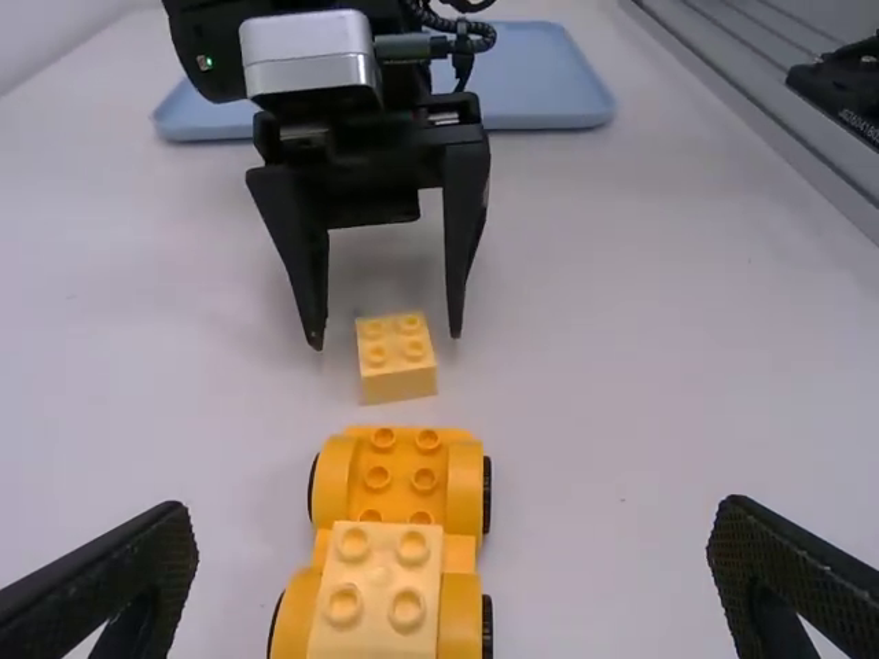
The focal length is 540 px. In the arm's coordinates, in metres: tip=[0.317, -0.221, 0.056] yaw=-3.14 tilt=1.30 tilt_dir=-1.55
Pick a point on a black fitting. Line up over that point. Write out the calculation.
Black fitting: pixel (842, 94)
Where the gripper would land: (471, 645)
Gap right in the image ≈ 0.258 m
Gap up in the image ≈ 0.323 m
Image right, in the arm's axes = (cos(yaw), sin(yaw)) = (cos(-3.14), sin(-3.14)) = (-1.000, -0.002)
Image up, in the arm's axes = (-sin(yaw), cos(yaw)) = (0.002, -1.000)
Move = gap right × image right + gap up × image up = 0.258 × (-1.000, -0.002) + 0.323 × (0.002, -1.000) = (-0.257, -0.324) m
Goal = tip + move = (0.317, -0.221) + (-0.257, -0.324) = (0.060, -0.545) m
Distance to move = √((-0.257)² + (-0.324)²) = 0.414 m
Lined up before moving (within 0.02 m)? 0.414 ≥ 0.02, so no
